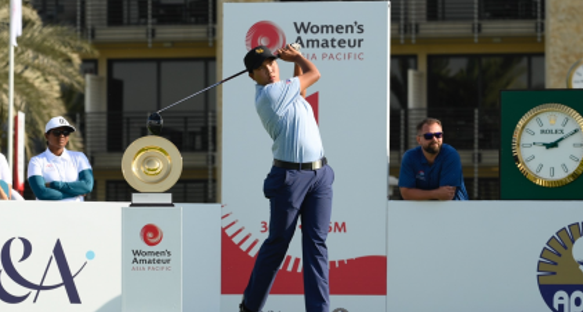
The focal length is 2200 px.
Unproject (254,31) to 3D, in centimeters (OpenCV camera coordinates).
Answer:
(-31, -105, 1852)

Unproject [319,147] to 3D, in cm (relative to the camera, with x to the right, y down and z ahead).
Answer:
(19, -6, 1471)

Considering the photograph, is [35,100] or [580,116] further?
[35,100]

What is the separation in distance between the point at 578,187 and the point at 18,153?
14.2m

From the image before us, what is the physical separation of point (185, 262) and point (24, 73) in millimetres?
30206

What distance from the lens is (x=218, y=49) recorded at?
57152mm

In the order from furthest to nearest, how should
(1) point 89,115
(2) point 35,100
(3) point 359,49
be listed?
(1) point 89,115 → (2) point 35,100 → (3) point 359,49

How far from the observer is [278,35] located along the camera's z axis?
1849cm

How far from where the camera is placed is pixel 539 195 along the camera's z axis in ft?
59.9

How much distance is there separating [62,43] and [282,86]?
3673cm

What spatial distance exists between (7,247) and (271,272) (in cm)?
406

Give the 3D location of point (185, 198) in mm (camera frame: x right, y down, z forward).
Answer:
(-2994, 1194, 62414)

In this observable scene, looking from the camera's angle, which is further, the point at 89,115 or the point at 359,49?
the point at 89,115

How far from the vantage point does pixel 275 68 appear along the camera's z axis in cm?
1469

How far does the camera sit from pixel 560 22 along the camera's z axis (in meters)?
55.3

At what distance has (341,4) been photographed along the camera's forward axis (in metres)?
18.5

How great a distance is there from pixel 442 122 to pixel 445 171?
40.8 meters

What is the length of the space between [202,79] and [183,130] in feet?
6.36

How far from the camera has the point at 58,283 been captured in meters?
18.0

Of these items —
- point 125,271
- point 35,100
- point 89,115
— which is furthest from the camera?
point 89,115

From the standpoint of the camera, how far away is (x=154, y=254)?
15.7 metres

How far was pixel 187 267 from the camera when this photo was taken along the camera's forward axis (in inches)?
726
